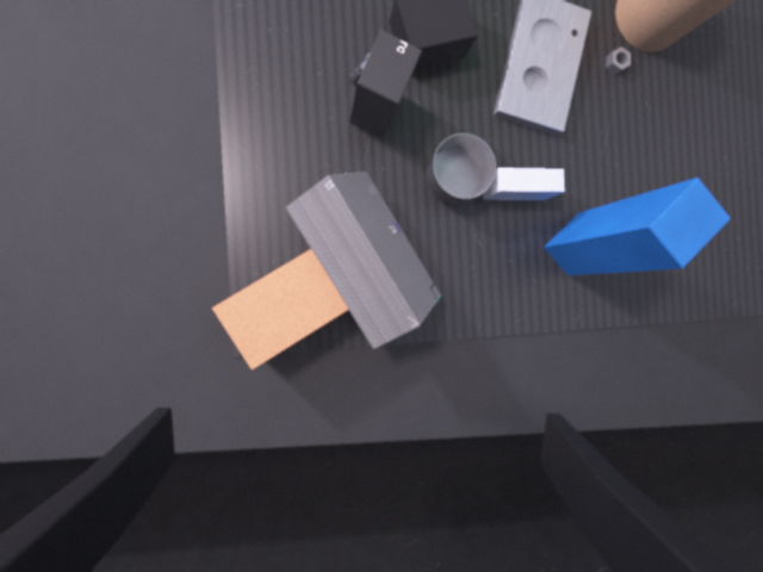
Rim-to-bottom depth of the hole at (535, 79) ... 0.4 inches
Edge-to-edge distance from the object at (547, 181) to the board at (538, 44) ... 1.8 inches
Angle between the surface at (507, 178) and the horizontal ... 0°
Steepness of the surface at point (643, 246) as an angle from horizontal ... 90°
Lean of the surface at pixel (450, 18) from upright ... 90°
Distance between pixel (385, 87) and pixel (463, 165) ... 4.5 inches
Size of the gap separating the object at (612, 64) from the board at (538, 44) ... 1.2 inches
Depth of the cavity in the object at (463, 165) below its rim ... 1.2 inches
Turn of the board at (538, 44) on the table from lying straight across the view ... 76°
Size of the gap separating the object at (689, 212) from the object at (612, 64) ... 5.7 inches
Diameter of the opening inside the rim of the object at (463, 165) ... 2.1 inches
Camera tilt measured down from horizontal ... 82°
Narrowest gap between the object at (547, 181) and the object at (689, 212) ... 1.3 inches
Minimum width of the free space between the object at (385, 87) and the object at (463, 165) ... 1.7 inches
